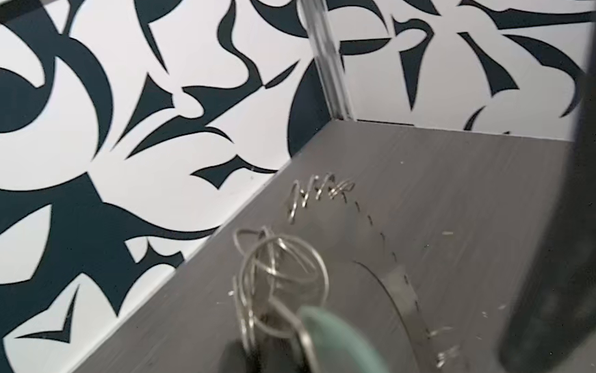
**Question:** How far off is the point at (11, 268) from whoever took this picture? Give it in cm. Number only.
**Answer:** 52.5

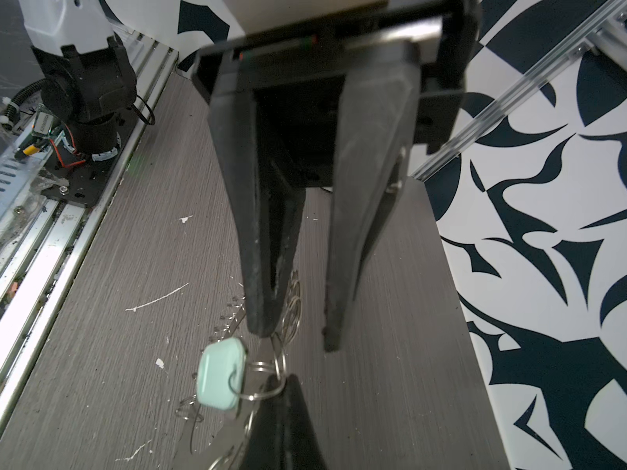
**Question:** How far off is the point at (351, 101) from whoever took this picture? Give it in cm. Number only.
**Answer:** 8.1

